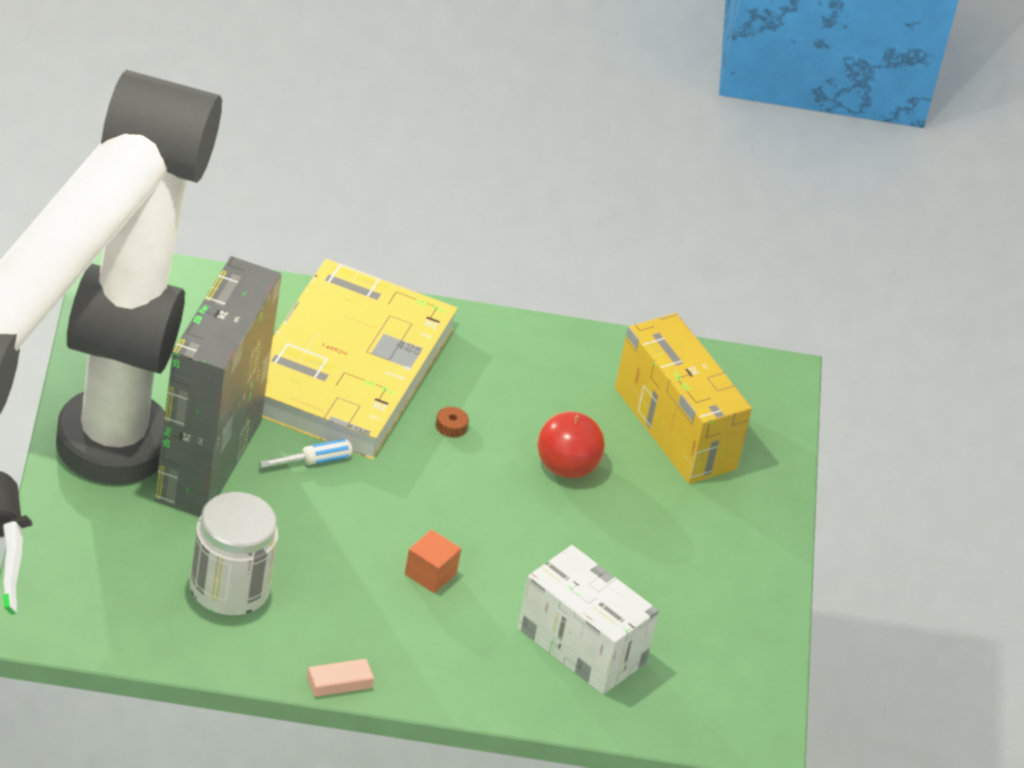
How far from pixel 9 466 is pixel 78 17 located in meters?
0.912

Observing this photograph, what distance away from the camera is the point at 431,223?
5995 mm

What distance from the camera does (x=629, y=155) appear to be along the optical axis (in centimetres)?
615.8

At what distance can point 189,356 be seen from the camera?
4.467m

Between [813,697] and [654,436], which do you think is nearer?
[654,436]

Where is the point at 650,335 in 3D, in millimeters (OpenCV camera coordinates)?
(152, -53, 4776)

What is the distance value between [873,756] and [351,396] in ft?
3.333

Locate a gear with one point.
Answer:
(452,422)

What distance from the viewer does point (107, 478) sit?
15.155 ft

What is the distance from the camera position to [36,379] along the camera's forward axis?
223.10 inches

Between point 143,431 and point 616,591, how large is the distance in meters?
0.542

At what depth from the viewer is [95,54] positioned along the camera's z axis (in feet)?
20.189

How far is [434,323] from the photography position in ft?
15.856

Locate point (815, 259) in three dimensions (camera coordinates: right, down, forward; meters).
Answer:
(0.423, -0.173, 6.053)

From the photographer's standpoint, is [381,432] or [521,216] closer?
[381,432]

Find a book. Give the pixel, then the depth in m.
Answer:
(352, 357), 4.775 m

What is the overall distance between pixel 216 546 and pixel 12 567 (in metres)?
0.291

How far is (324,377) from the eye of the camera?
4746 mm
